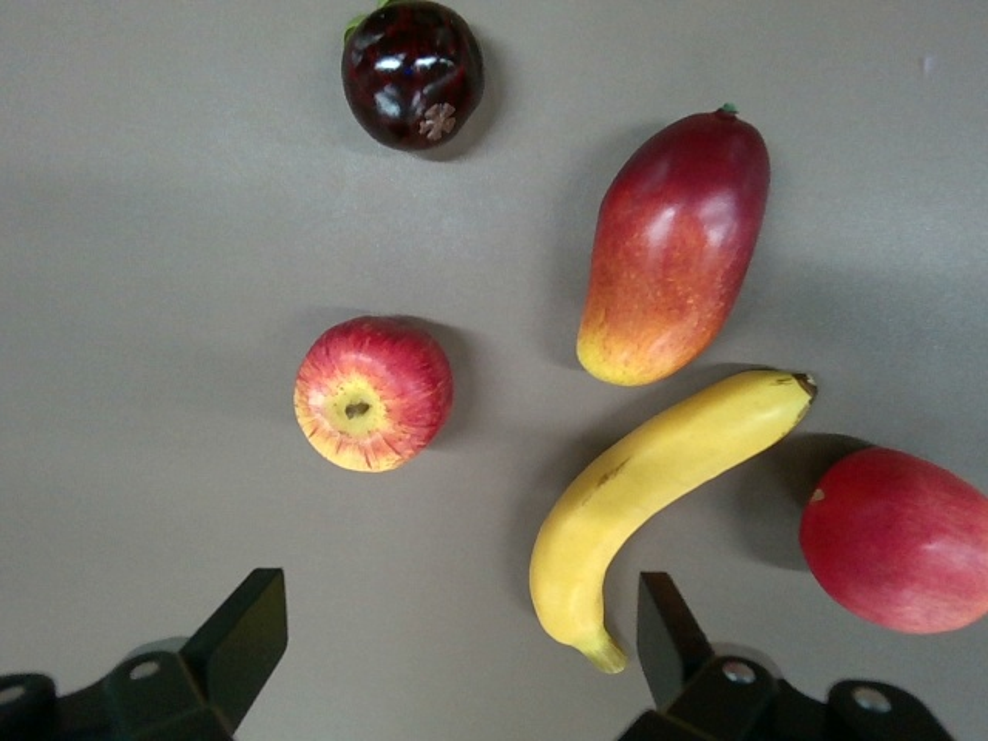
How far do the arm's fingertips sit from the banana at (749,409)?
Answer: About 16.9 cm.
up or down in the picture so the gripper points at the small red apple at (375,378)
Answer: Up.
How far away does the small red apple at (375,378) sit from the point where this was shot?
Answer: About 26.0 cm.
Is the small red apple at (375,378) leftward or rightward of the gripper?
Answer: Left.
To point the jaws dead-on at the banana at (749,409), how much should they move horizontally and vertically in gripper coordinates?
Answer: Right: 12.3 cm, up: 3.8 cm.
